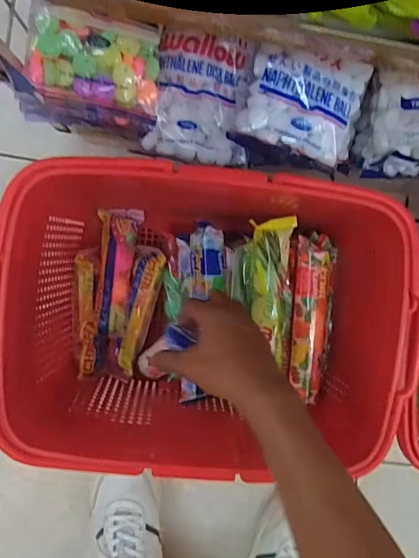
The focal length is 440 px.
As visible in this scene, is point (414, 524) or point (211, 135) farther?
point (414, 524)

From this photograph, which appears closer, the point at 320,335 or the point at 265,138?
the point at 265,138

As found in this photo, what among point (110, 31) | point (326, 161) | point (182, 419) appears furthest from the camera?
point (182, 419)

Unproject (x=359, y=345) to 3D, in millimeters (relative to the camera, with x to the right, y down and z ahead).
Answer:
(173, 76, 510)

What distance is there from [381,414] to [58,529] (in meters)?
0.547

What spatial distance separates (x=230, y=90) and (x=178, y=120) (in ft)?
0.195

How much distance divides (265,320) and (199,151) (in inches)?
7.98

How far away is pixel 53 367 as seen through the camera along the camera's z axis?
0.563m

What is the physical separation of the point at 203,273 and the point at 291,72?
0.242 meters

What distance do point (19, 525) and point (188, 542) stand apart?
10.73 inches

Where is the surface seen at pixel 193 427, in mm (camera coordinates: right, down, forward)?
(-18, 166, 495)

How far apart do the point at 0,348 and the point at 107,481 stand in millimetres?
337

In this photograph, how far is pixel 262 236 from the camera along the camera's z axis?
507 mm

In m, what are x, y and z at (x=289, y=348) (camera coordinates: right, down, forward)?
(0.098, 0.085, 0.540)

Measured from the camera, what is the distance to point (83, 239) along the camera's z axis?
0.607 meters

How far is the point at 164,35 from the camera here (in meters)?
0.416

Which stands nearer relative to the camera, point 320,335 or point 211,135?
point 211,135

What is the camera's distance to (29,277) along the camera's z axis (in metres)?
0.459

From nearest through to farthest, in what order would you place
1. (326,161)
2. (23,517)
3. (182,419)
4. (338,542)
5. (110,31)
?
(338,542)
(110,31)
(326,161)
(182,419)
(23,517)

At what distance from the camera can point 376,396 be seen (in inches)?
18.23

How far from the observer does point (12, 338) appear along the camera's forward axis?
42.7 centimetres

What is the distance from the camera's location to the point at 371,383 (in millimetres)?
478

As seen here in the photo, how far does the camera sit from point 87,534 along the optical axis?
68.9 cm
